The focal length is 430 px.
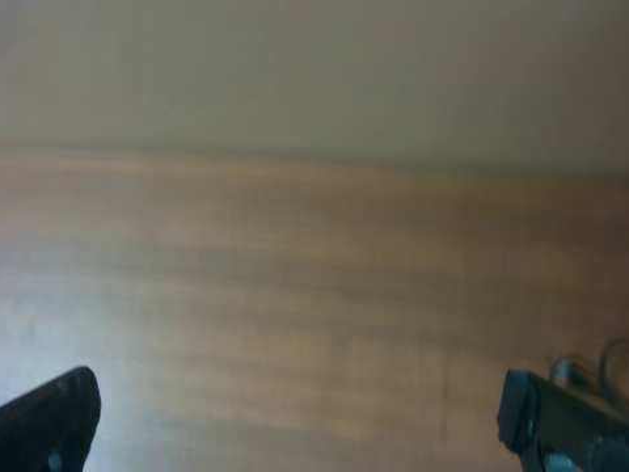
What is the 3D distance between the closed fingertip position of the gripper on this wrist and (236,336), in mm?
365

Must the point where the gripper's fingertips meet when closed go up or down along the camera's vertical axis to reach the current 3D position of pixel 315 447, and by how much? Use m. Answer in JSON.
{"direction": "down", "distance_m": 0.149}

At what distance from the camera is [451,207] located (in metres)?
0.564

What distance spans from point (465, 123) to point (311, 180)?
225 mm

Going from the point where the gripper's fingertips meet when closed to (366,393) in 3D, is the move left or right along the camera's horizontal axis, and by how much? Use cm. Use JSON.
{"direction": "right", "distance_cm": 5.0}

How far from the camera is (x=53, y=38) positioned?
1.825ft

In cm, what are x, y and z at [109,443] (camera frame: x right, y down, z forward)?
(-18.3, 18.6, 37.4)

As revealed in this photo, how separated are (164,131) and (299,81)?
23.2 centimetres

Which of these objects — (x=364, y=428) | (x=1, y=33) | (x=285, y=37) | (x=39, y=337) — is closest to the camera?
(x=364, y=428)

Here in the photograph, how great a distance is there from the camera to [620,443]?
64 millimetres

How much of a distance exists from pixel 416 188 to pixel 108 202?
43.4 centimetres

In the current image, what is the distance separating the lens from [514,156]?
607mm

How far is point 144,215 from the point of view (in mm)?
574

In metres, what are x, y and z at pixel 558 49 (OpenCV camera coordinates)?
(0.284, -0.217, 0.494)

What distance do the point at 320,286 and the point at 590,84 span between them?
0.411 metres

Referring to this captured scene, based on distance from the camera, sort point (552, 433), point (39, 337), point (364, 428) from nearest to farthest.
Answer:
point (552, 433)
point (364, 428)
point (39, 337)

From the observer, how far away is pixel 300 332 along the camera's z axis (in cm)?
44.5

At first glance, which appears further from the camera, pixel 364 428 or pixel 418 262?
pixel 418 262

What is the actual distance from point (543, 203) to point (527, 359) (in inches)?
9.41

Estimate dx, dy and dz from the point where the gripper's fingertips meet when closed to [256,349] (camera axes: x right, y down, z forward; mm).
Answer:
(-58, 81, 338)

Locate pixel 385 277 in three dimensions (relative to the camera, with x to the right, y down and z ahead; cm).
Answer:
(8.2, 4.7, 49.1)

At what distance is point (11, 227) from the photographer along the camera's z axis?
56.6 cm

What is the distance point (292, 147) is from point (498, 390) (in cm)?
42.1

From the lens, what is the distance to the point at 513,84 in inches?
20.95

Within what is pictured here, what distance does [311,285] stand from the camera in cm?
48.7

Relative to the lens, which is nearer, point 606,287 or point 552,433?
point 552,433

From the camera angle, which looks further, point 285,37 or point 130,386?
point 285,37
